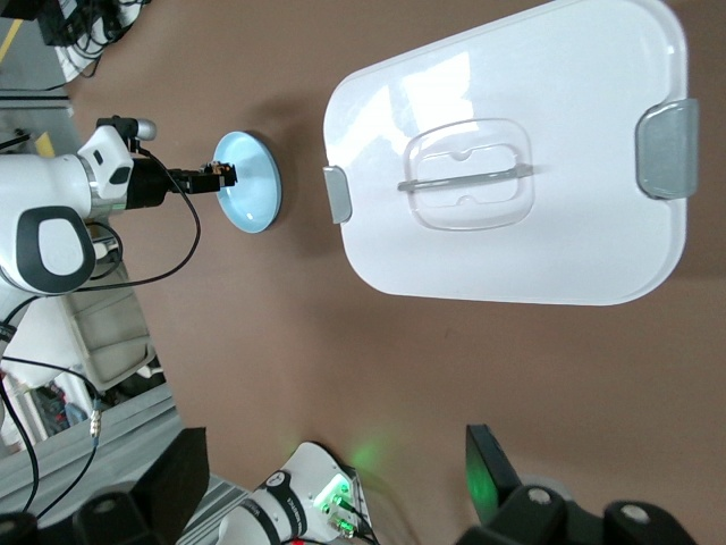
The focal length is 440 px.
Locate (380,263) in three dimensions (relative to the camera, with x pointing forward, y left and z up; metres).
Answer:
(0.492, -0.017, 0.012)

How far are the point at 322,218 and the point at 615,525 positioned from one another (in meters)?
0.68

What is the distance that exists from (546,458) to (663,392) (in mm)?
193

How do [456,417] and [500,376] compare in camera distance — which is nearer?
[500,376]

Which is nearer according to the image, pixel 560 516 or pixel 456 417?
pixel 560 516

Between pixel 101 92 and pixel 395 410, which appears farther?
pixel 101 92

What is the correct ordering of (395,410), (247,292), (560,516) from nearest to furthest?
(560,516) → (395,410) → (247,292)

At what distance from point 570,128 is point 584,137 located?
13 millimetres

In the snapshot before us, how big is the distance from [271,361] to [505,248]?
0.70 m

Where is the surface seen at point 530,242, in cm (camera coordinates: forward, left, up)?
(38.2, -14.3, 2.8)

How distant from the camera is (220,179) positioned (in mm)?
689

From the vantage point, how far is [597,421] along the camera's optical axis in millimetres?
554

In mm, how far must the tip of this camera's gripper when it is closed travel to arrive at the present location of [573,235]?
280

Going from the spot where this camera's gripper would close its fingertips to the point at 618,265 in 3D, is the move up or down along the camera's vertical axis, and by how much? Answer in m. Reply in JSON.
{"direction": "up", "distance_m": 0.067}

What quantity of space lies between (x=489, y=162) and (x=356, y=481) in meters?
0.76

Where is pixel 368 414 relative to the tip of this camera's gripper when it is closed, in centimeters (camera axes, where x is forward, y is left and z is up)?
(66.1, -1.5, -20.5)

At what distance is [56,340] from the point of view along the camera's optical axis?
1.56 m

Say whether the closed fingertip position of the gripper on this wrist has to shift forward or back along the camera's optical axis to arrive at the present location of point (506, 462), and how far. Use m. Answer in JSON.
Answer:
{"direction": "back", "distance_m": 0.041}

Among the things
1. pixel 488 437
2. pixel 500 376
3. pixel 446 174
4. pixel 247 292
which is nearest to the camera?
pixel 488 437

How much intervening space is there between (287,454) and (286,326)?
0.36 metres

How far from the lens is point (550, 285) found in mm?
383

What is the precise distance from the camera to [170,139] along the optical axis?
949 mm

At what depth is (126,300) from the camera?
1640mm

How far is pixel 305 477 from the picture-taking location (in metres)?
0.87

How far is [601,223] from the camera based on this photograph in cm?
34.1

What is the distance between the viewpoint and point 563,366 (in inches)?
22.08

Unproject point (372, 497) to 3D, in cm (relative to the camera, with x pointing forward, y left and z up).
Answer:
(89.6, -1.4, -45.9)
